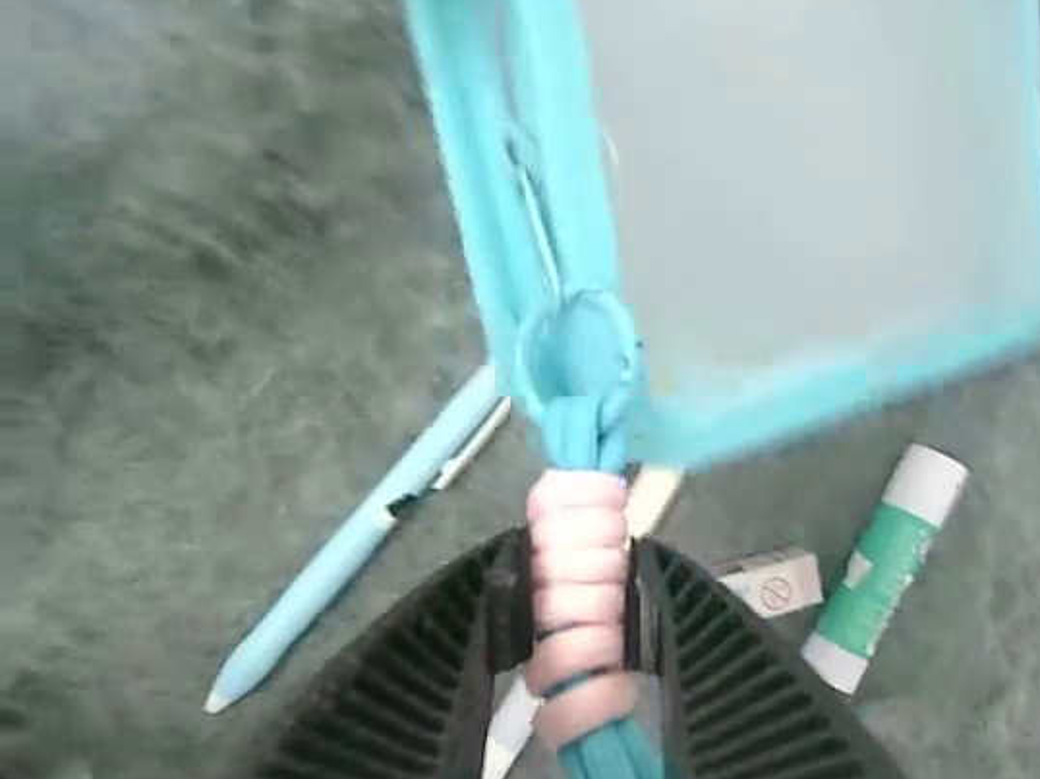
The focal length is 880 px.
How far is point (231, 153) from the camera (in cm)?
25.1
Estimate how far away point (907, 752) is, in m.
0.303
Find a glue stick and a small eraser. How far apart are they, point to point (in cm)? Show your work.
Glue stick: at (880, 569), depth ≈ 28.5 cm
Small eraser: at (764, 586), depth ≈ 28.3 cm
Offset across the image ≈ 3.8 cm
Depth offset = 28.5 − 28.3 = 0.2 cm
Distance = √(offset across the image² + depth offset²) = √(3.8² + 0.2²) = 3.8 cm
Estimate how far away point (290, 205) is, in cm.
25.4
